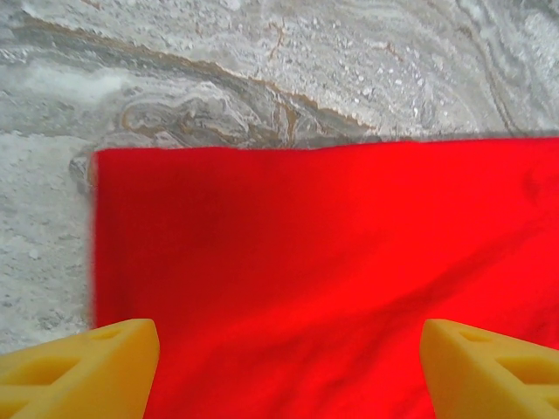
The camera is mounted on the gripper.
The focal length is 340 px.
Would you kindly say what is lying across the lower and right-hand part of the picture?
It is a piece of red cloth with a few soft creases.
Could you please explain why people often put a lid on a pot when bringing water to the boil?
A lid keeps heat and steam in, so the water boils sooner.
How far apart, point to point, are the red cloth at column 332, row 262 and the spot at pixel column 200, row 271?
62mm.
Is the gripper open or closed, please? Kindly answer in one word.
Open
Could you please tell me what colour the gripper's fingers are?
Yellow
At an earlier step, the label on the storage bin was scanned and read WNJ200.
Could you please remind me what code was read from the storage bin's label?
WNJ200
